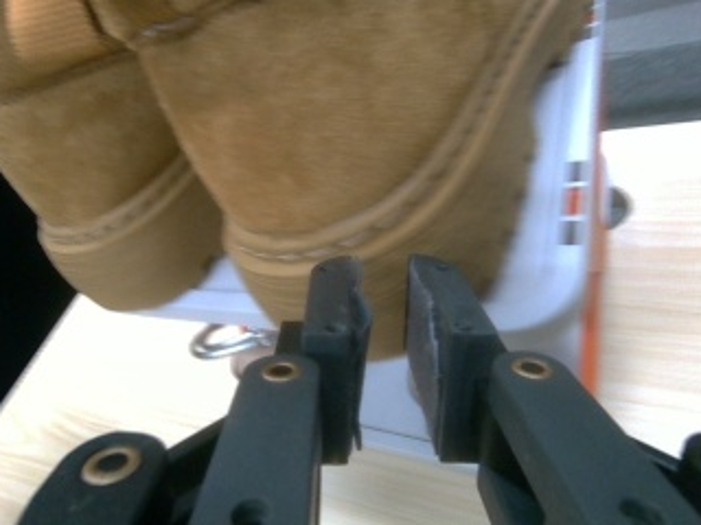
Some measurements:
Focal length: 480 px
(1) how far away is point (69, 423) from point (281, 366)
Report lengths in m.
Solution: Straight line: 0.469 m.
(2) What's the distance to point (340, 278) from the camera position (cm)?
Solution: I'd estimate 9.4 cm.
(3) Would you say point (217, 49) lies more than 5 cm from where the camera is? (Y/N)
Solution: Y
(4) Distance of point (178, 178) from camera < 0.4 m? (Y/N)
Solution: Y
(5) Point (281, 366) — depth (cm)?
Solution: 7.1 cm, roughly.
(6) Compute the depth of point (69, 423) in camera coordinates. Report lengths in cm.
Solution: The camera is 43.9 cm from point (69, 423).
